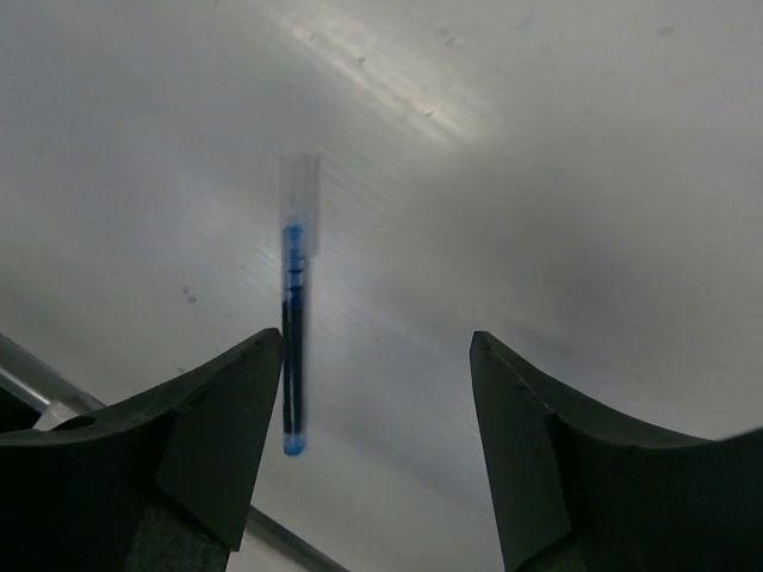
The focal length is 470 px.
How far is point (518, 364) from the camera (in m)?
0.112
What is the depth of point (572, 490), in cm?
6.5
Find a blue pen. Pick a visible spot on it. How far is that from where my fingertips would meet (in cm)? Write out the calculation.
Where the fingertips would meet: at (373, 342), depth ≈ 14.9 cm
Blue pen: at (301, 167), depth ≈ 19.8 cm
Forward = object depth - fingertip depth = 19.8 - 14.9 = 4.9 cm
Right of the fingertips ≈ -3.3 cm
Down from the fingertips ≈ -6.8 cm
Straight-line distance = sqrt(forward^2 + right^2 + down^2) = sqrt(4.9^2 + (-3.3)^2 + (-6.8)^2) = 9.0 cm
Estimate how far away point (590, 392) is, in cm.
20.1
